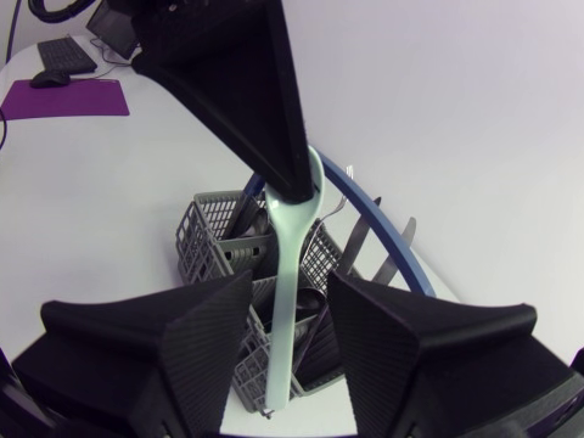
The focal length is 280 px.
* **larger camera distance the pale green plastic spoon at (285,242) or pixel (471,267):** pixel (471,267)
